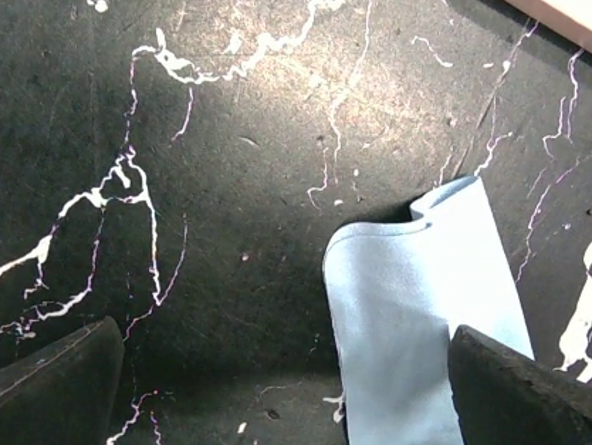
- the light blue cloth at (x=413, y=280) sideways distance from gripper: Right by 38 mm.
